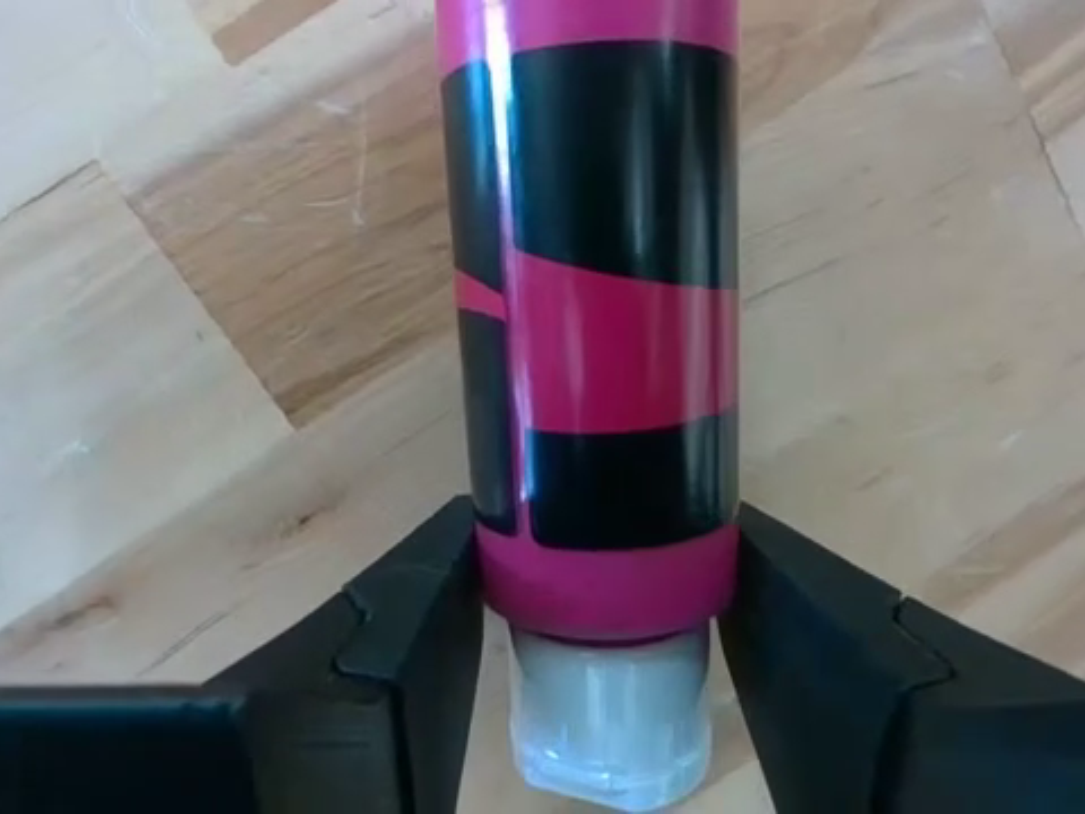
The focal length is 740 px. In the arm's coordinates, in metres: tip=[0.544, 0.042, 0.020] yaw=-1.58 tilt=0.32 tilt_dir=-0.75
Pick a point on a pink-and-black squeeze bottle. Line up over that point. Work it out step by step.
Pink-and-black squeeze bottle: at (593, 319)
Where the gripper would land: (596, 540)
Offset right in the picture ≈ -0.010 m
Offset up in the picture ≈ 0.032 m
Picture right, in the arm's axes = (cos(yaw), sin(yaw)) = (cos(-1.58), sin(-1.58)) = (-0.009, -1.000)
Picture up, in the arm's axes = (-sin(yaw), cos(yaw)) = (1.000, -0.009)
Move = offset right × picture right + offset up × picture up = -0.010 × (-0.009, -1.000) + 0.032 × (1.000, -0.009) = (0.032, 0.010) m
New position = tip + move = (0.544, 0.042) + (0.032, 0.010) = (0.576, 0.052) m
Distance to move = √(0.032² + 0.010²) = 0.034 m
Lined up before the move (within 0.02 m)? 0.034 ≥ 0.02, so no
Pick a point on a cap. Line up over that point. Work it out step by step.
Cap: at (611, 720)
Where the gripper would land: (596, 540)
Offset right in the picture ≈ -0.007 m (measured in the arm's xy plane; from this camera angle, the point appears right of the landing spot)
Offset up in the picture ≈ -0.014 m
Picture right, in the arm's axes = (cos(yaw), sin(yaw)) = (cos(-1.58), sin(-1.58)) = (-0.009, -1.000)
Picture up, in the arm's axes = (-sin(yaw), cos(yaw)) = (1.000, -0.009)
Move = offset right × picture right + offset up × picture up = -0.007 × (-0.009, -1.000) + (-0.014) × (1.000, -0.009) = (-0.014, 0.007) m
New position = tip + move = (0.544, 0.042) + (-0.014, 0.007) = (0.530, 0.049) m
Distance to move = √((-0.014)² + 0.007²) = 0.016 m
Lined up before the move (within 0.02 m)? 0.016 < 0.02, so yes
